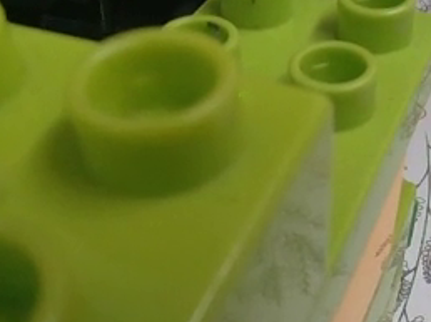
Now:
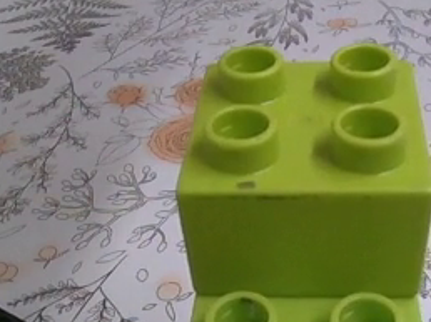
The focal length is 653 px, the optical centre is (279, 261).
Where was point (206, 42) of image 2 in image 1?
out of view
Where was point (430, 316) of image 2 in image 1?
out of view
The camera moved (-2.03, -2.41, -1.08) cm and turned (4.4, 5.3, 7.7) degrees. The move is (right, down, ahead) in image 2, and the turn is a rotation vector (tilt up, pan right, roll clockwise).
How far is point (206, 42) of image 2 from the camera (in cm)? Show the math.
In image 1: out of view, so can't triangulate
Depth ≈ 37.4 cm
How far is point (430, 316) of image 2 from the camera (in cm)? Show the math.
In image 1: out of view, so can't triangulate
Depth ≈ 22.4 cm
